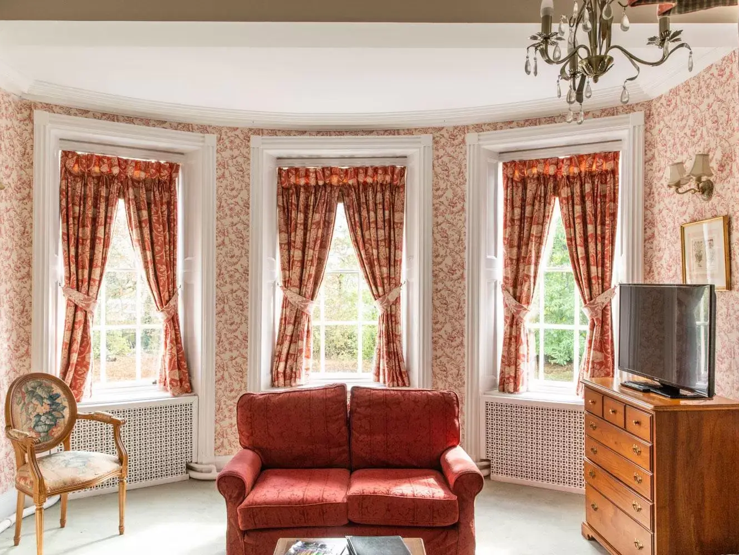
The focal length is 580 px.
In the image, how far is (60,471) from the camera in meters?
3.49

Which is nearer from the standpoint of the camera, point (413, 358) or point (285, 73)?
point (285, 73)

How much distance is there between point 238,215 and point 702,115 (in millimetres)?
3451

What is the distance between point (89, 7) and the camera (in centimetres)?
275

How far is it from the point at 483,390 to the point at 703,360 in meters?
2.16

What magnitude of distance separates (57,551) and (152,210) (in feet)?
8.61

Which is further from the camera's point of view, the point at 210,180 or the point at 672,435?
the point at 210,180

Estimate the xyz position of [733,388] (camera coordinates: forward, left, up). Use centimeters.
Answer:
(330, -204, -62)

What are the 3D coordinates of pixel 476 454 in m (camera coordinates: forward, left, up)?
(4.86, -0.89, -1.48)

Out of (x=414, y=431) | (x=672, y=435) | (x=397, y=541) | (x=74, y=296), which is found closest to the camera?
(x=397, y=541)

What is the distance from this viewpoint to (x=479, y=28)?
112 inches

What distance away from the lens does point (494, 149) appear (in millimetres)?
4940

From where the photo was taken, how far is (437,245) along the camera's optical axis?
16.3ft

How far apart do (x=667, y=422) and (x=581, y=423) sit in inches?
66.1

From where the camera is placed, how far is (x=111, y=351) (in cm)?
483

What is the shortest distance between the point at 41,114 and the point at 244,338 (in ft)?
7.53

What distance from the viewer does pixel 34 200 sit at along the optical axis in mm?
4167

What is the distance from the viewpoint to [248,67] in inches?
151

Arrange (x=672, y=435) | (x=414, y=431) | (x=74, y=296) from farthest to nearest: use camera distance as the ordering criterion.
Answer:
1. (x=74, y=296)
2. (x=414, y=431)
3. (x=672, y=435)

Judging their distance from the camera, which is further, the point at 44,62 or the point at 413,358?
the point at 413,358

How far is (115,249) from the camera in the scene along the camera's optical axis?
4.82 m

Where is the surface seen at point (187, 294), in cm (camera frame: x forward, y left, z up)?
(495, 157, -15)

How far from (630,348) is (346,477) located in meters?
1.91
